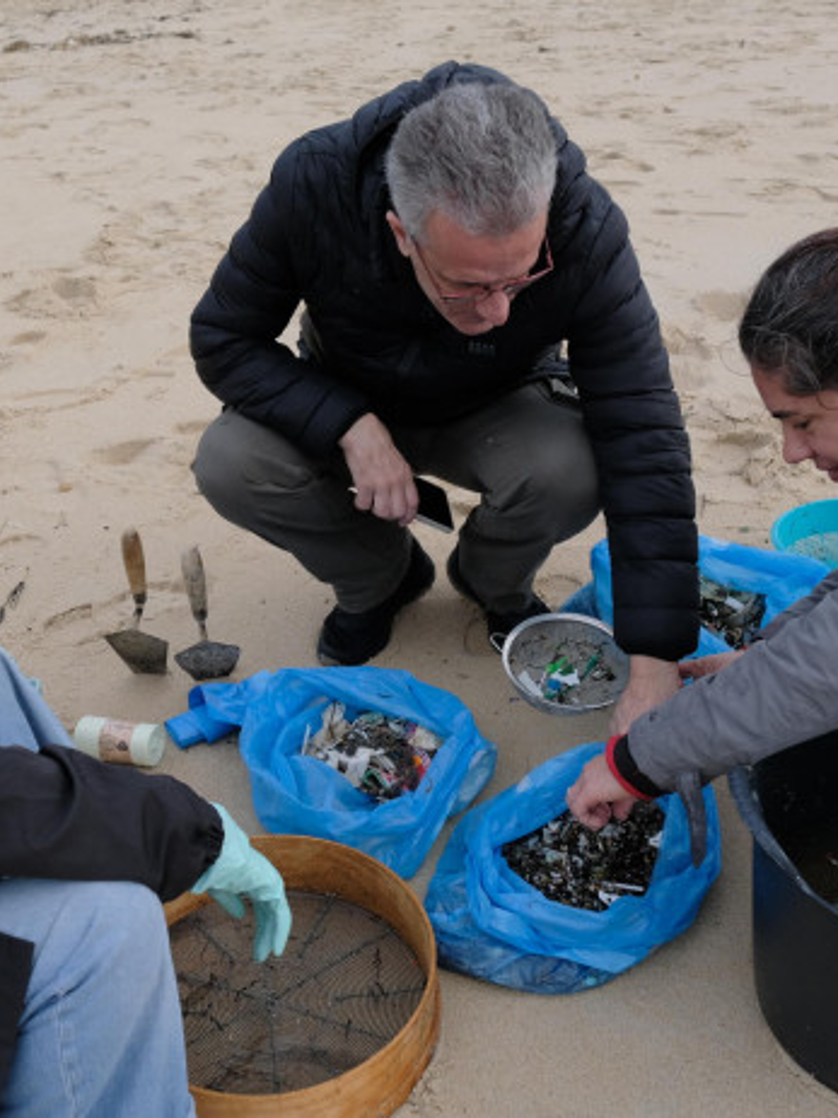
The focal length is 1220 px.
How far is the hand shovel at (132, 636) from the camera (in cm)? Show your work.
Edges: (123, 532), (160, 675)
True size ≈ 33.3 cm
Size in pixels = √((160 − 123)² + (675 − 532)²) = 148 px
Distance = focal length × true size / size in pixels = 1220 × 33.3 / 148 = 274.5 cm
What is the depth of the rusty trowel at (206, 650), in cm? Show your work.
Edges: (183, 555), (230, 676)
True size ≈ 29.6 cm
Size in pixels = √((230 − 183)² + (676 − 555)²) = 130 px
Distance = focal length × true size / size in pixels = 1220 × 29.6 / 130 = 277.8 cm
